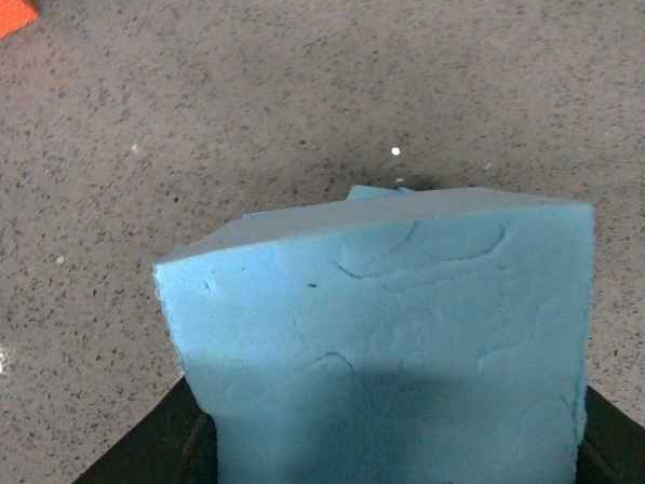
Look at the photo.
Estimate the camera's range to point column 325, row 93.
23.0 cm

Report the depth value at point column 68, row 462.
21.6 cm

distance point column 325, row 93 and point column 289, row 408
19.5 cm

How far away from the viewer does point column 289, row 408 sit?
6.6 cm

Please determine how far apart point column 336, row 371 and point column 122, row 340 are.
18.9 cm

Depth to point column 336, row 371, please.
6.3 cm

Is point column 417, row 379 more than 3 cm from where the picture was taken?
yes

